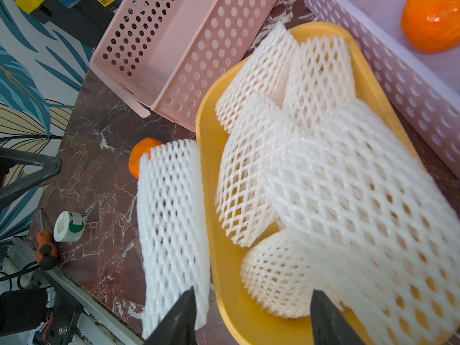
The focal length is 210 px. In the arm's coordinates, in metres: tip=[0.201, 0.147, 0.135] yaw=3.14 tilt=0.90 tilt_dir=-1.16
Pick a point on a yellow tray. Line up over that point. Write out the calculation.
Yellow tray: pixel (248, 327)
Going straight down, the gripper lands at: (296, 285)
Gap right in the picture ≈ -0.039 m
Gap up in the picture ≈ -0.029 m
Picture right, in the arm's axes = (cos(yaw), sin(yaw)) = (cos(3.14), sin(3.14)) = (-1.000, 0.002)
Picture up, in the arm's axes = (-sin(yaw), cos(yaw)) = (-0.002, -1.000)
Move = gap right · picture right + gap up · picture up = -0.039 · (-1.000, 0.002) + (-0.029) · (-0.002, -1.000) = (0.039, 0.029) m
New position = tip + move = (0.201, 0.147) + (0.039, 0.029) = (0.240, 0.176) m
Distance to move = √(0.039² + 0.029²) = 0.049 m
Lined up to begin with (within 0.02 m)? 0.049 ≥ 0.02, so no
